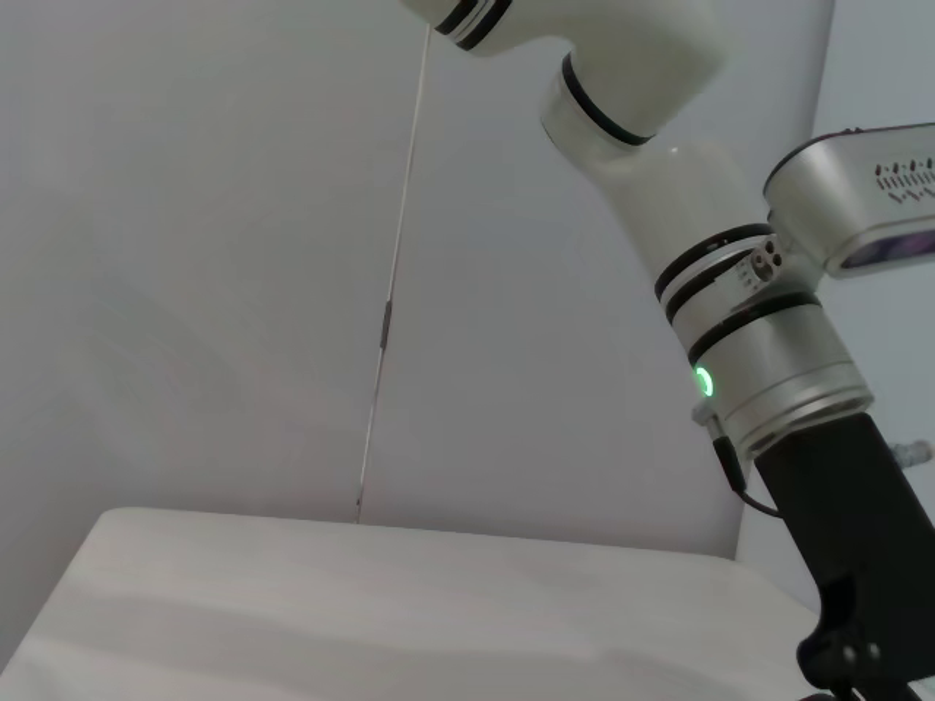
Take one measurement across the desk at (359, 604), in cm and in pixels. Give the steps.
Real size ≈ 57.5 cm
Edges: (46, 604), (799, 604)
Size in pixels = 799 − 46 = 753 px
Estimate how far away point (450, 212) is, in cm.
73.5
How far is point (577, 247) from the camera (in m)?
0.768
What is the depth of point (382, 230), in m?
0.723
